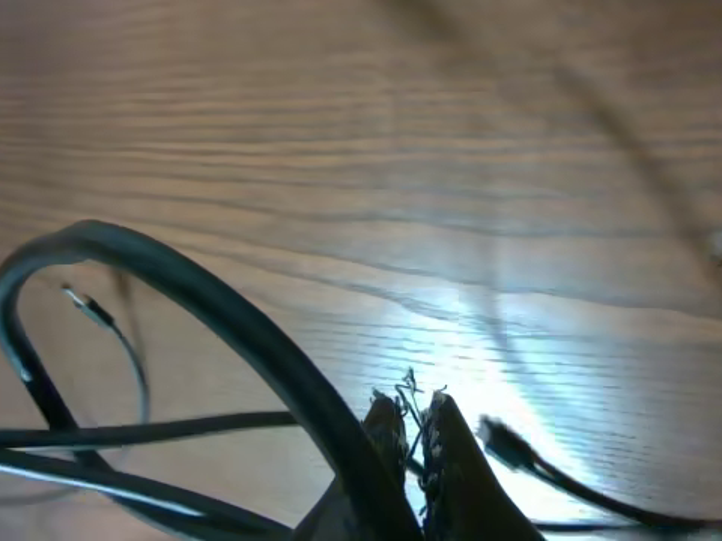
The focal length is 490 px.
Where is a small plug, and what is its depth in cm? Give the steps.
Pixel: (506, 444)
Edge pixels: (480, 427), (532, 464)
Apparent size = sqrt((532 - 480)^2 + (464 - 427)^2) = 64 px
Real size ≈ 3.1 cm
Depth = focal length * real size / apparent size = 490 * 3.1 / 64 = 23.7 cm
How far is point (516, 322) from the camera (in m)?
0.22
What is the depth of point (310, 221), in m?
0.25
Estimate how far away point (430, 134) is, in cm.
21.5
